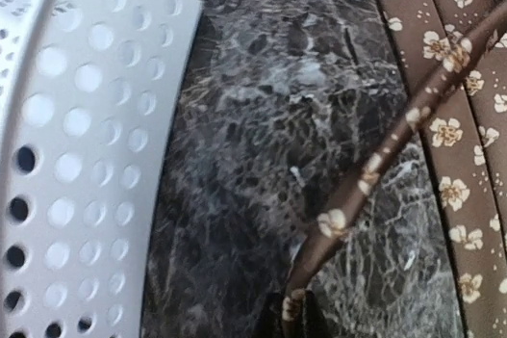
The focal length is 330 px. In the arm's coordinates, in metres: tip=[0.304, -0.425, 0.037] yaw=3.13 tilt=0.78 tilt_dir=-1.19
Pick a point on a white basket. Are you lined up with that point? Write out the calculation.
White basket: at (88, 44)
Where the gripper would land, going straight down: (309, 294)
Error right in the image ≈ -0.050 m
Error up in the image ≈ 0.078 m
Image right, in the arm's axes = (cos(yaw), sin(yaw)) = (cos(3.13), sin(3.13)) = (-1.000, 0.012)
Image up, in the arm's axes = (-sin(yaw), cos(yaw)) = (-0.012, -1.000)
Move = error right * image right + error up * image up = -0.050 * (-1.000, 0.012) + 0.078 * (-0.012, -1.000) = (0.049, -0.079) m
Goal = tip + move = (0.304, -0.425) + (0.049, -0.079) = (0.353, -0.504) m
Distance to move = sqrt(0.049^2 + (-0.079)^2) = 0.093 m
Lined up (within 0.02 m)? 0.093 >= 0.02, so no
